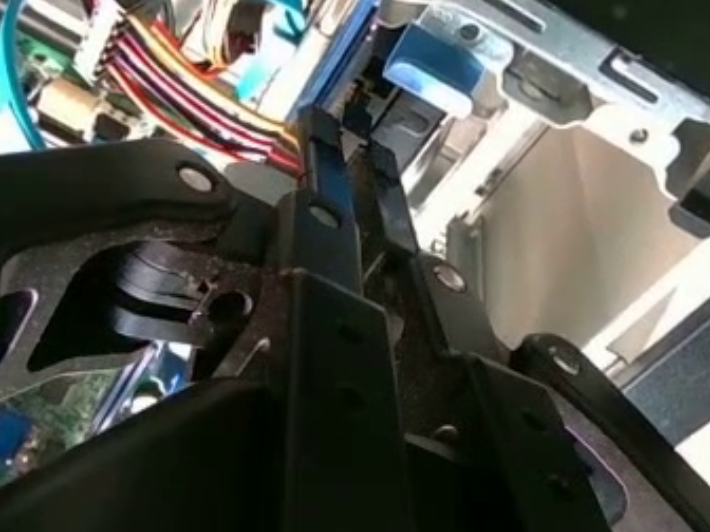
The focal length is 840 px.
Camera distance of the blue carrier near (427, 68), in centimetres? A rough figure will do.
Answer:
15
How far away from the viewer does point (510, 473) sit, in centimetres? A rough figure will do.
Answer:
9
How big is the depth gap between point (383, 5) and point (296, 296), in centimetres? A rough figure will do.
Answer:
6
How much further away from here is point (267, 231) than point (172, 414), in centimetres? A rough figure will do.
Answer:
4
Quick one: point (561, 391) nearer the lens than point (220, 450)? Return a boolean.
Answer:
False
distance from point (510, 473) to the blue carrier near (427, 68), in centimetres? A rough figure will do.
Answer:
8
